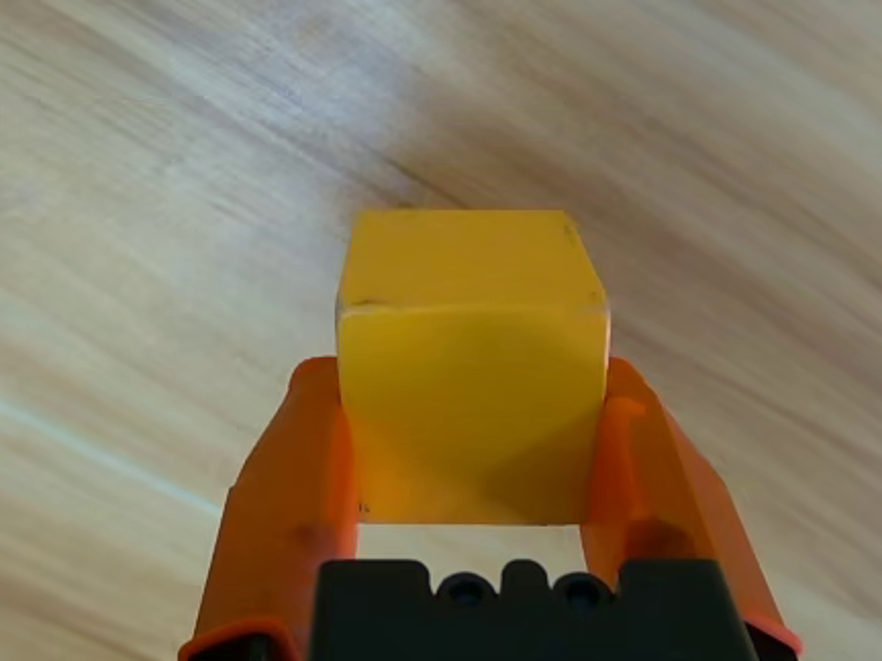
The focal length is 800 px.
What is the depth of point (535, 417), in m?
0.126
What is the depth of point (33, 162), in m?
0.171
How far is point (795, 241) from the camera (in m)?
0.177
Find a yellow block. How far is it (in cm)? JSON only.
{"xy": [470, 313], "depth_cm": 11.8}
